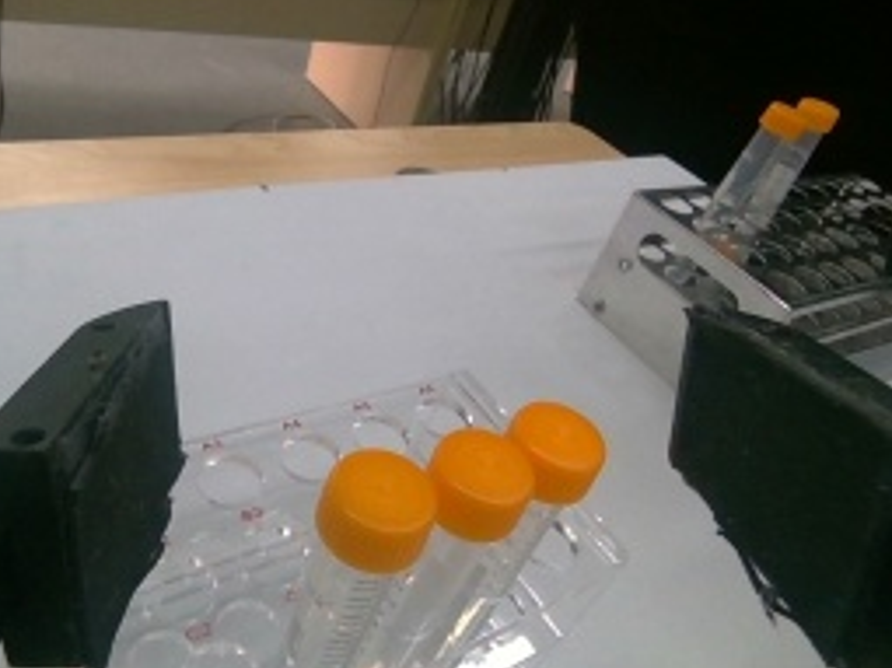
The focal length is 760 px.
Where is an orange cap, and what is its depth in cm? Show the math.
Location: (379, 501)
Edges: (349, 565), (402, 459)
Size in the image = √((402 - 349)² + (565 - 459)²) = 119 px
Physical size ≈ 2.2 cm
Depth = focal length × physical size / size in the image = 760 × 2.2 / 119 = 14.1 cm
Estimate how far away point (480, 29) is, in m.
1.84
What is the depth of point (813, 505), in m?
0.08
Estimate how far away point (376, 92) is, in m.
2.14
